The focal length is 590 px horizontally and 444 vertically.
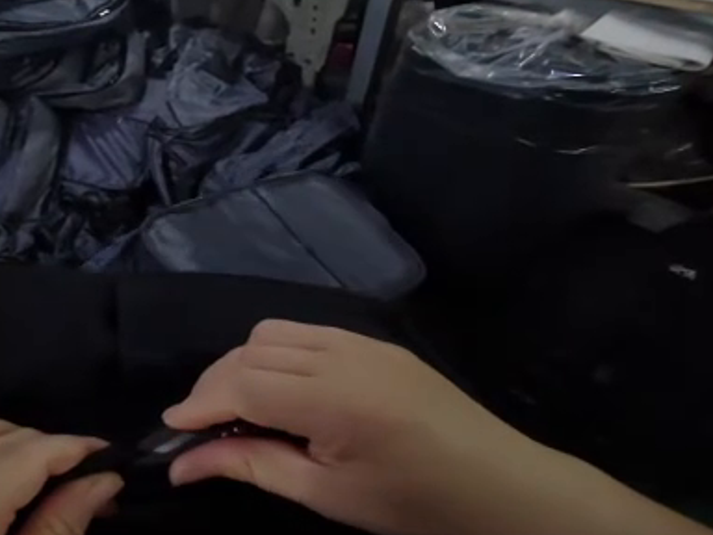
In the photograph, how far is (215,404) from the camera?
203 millimetres

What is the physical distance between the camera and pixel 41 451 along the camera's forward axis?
0.19 meters

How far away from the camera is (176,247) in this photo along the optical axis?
78.9 centimetres

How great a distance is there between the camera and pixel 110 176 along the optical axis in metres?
1.10

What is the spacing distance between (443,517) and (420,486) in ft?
0.05

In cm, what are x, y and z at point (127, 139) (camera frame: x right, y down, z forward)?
(-47.8, -36.6, 117.4)

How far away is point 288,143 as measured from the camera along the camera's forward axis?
117.6cm

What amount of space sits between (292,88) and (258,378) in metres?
1.29

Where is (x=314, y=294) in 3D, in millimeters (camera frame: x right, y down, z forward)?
(-26, 21, 369)

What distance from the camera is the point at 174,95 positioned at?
1152mm

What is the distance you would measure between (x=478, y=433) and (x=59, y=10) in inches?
50.93

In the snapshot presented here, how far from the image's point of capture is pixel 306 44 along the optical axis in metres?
1.32

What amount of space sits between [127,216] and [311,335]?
3.291ft

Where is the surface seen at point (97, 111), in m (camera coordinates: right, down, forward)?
(-0.563, -0.467, 1.198)

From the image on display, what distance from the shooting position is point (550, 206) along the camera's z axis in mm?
1068

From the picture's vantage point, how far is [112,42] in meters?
1.15

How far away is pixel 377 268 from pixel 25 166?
2.387ft
